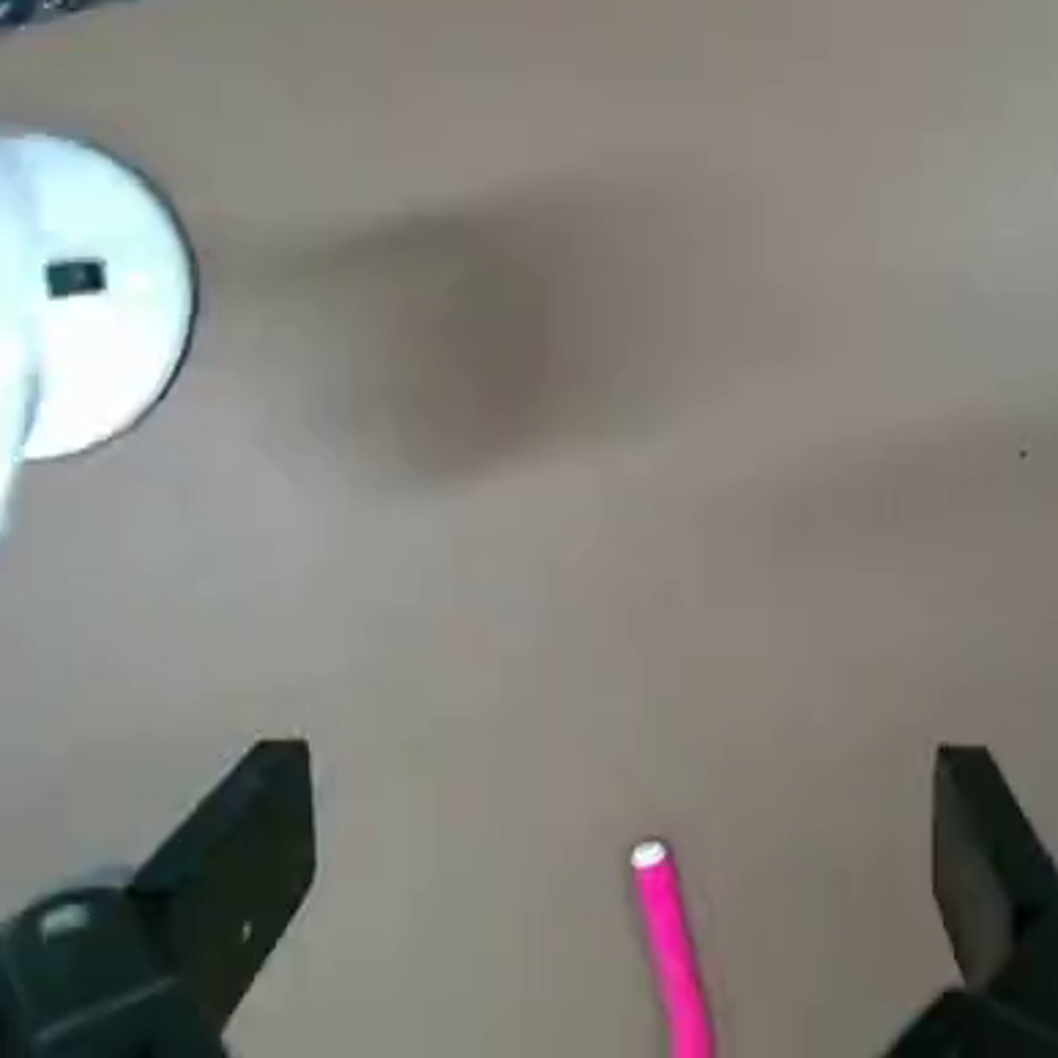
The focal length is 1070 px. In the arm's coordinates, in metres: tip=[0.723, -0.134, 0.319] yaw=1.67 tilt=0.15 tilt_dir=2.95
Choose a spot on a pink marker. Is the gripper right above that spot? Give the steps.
Pink marker: at (654, 865)
Where the gripper would land: (649, 541)
Error right in the image ≈ 0.002 m
Error up in the image ≈ -0.144 m
Image right, in the arm's axes = (cos(yaw), sin(yaw)) = (cos(1.67), sin(1.67)) = (-0.099, 0.995)
Image up, in the arm's axes = (-sin(yaw), cos(yaw)) = (-0.995, -0.099)
Move = error right × image right + error up × image up = 0.002 × (-0.099, 0.995) + (-0.144) × (-0.995, -0.099) = (0.143, 0.016) m
Goal = tip + move = (0.723, -0.134) + (0.143, 0.016) = (0.866, -0.118) m
Length of the move = √(0.143² + 0.016²) = 0.144 m
Lined up (within 0.02 m)? 0.144 ≥ 0.02, so no
